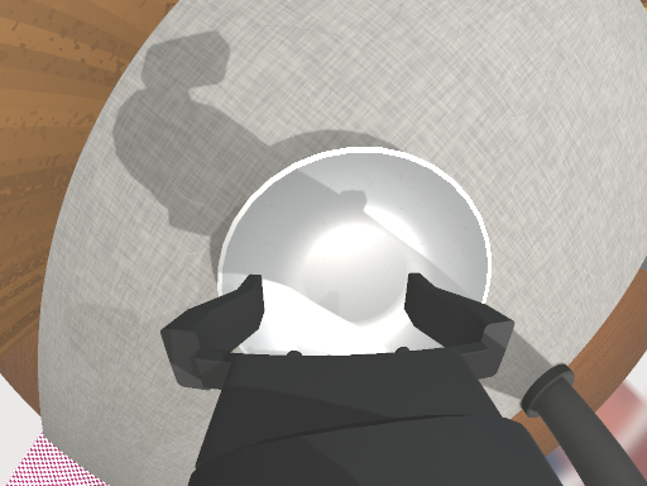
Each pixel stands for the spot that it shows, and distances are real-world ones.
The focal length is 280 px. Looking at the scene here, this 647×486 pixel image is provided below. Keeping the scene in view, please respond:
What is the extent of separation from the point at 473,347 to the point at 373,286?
125 mm

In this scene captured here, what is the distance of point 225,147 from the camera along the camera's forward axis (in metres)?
0.180

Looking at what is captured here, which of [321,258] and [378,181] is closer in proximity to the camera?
[378,181]

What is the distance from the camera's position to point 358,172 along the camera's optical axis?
166 millimetres

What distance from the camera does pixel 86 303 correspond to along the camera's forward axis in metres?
0.217

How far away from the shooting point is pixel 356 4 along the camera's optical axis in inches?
5.87

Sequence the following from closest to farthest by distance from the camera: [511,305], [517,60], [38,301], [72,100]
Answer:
[517,60], [511,305], [72,100], [38,301]

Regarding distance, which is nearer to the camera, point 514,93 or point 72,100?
point 514,93

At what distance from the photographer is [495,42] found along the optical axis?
0.155m

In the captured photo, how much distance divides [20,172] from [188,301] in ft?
1.560

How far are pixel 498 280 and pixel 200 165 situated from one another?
262mm

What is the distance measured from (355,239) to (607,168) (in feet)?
0.961

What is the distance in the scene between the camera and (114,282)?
0.210 metres

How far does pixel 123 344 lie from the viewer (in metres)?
0.232

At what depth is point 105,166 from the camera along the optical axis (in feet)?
0.585

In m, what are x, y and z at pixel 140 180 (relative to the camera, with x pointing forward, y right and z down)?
(0.184, -0.142, -0.049)

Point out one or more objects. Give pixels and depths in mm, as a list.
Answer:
- bowl (353,251): 201 mm

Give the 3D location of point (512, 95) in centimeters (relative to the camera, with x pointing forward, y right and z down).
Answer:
(16.9, 15.2, -11.8)
